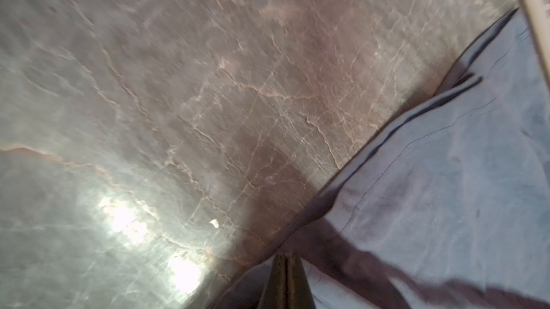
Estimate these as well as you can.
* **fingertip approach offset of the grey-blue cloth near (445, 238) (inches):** 2.2
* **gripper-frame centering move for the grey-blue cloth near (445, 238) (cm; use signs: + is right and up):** (+12.7, -5.1)
